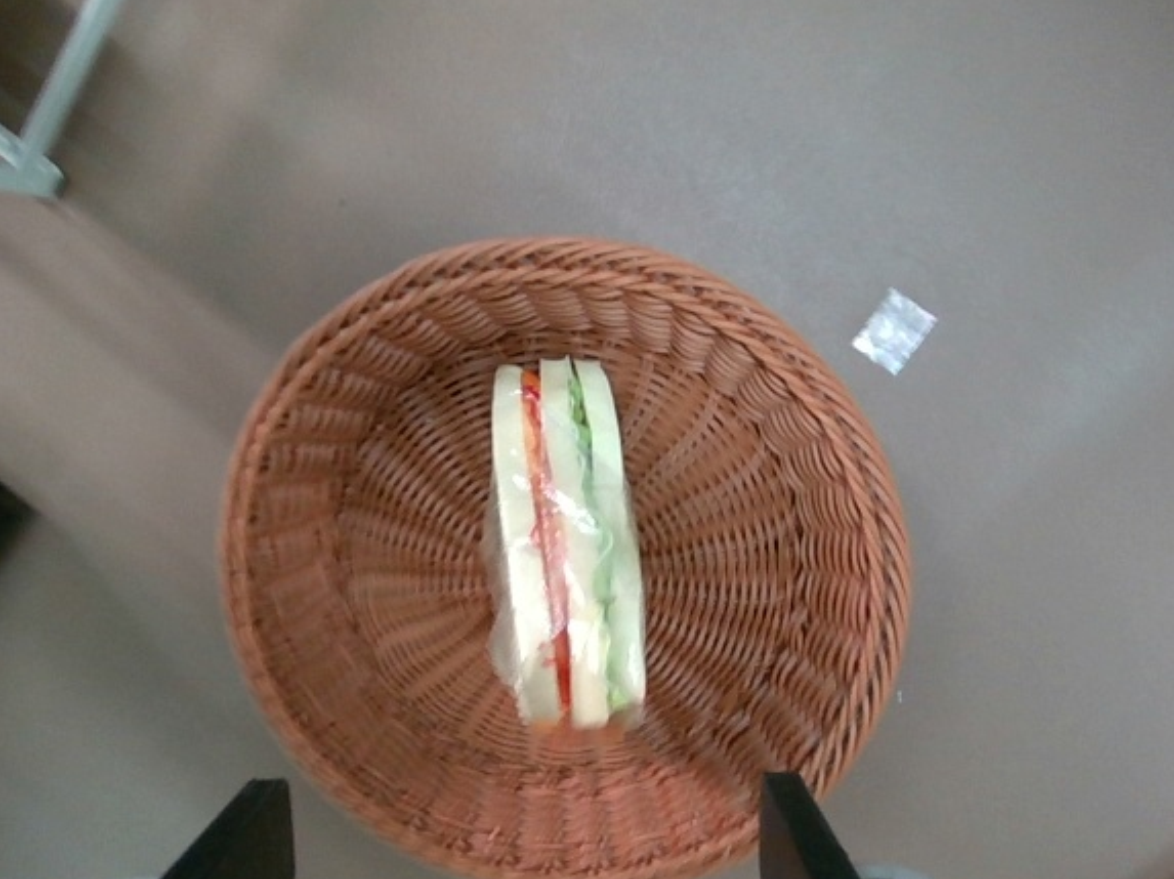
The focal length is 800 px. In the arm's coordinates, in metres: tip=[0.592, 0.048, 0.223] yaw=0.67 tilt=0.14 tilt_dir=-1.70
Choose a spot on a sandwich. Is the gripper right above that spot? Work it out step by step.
Sandwich: at (564, 541)
Going straight down, the gripper lands at: (575, 558)
Gap right in the picture ≈ -0.005 m
Gap up in the picture ≈ 0.005 m
Picture right, in the arm's axes = (cos(yaw), sin(yaw)) = (cos(0.67), sin(0.67)) = (0.784, 0.621)
Picture up, in the arm's axes = (-sin(yaw), cos(yaw)) = (-0.621, 0.784)
Move = gap right · picture right + gap up · picture up = -0.005 · (0.784, 0.621) + 0.005 · (-0.621, 0.784) = (-0.007, 0.001) m
Target = tip + move = (0.592, 0.048) + (-0.007, 0.001) = (0.585, 0.049) m
Distance to move = √((-0.007)² + 0.001²) = 0.007 m
Lined up (within 0.02 m)? 0.007 < 0.02, so yes
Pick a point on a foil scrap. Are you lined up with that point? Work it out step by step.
Foil scrap: at (898, 330)
Going straight down, the gripper lands at: (575, 558)
Gap right in the picture ≈ 0.131 m
Gap up in the picture ≈ 0.072 m
Picture right, in the arm's axes = (cos(yaw), sin(yaw)) = (cos(0.67), sin(0.67)) = (0.784, 0.621)
Picture up, in the arm's axes = (-sin(yaw), cos(yaw)) = (-0.621, 0.784)
Move = gap right · picture right + gap up · picture up = 0.131 · (0.784, 0.621) + 0.072 · (-0.621, 0.784) = (0.058, 0.138) m
Target = tip + move = (0.592, 0.048) + (0.058, 0.138) = (0.650, 0.186) m
Distance to move = √(0.058² + 0.138²) = 0.150 m
Lined up (within 0.02 m)? 0.150 ≥ 0.02, so no
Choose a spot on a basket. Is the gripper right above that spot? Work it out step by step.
Basket: at (328, 505)
Going straight down, the gripper lands at: (575, 558)
Gap right in the picture ≈ -0.123 m
Gap up in the picture ≈ -0.005 m (measured in the arm's xy plane; from this camera angle, the point appears above the landing spot)
Picture right, in the arm's axes = (cos(yaw), sin(yaw)) = (cos(0.67), sin(0.67)) = (0.784, 0.621)
Picture up, in the arm's axes = (-sin(yaw), cos(yaw)) = (-0.621, 0.784)
Move = gap right · picture right + gap up · picture up = -0.123 · (0.784, 0.621) + (-0.005) · (-0.621, 0.784) = (-0.093, -0.080) m
Target = tip + move = (0.592, 0.048) + (-0.093, -0.080) = (0.499, -0.032) m
Distance to move = √((-0.093)² + (-0.080)²) = 0.123 m
Lined up (within 0.02 m)? 0.123 ≥ 0.02, so no
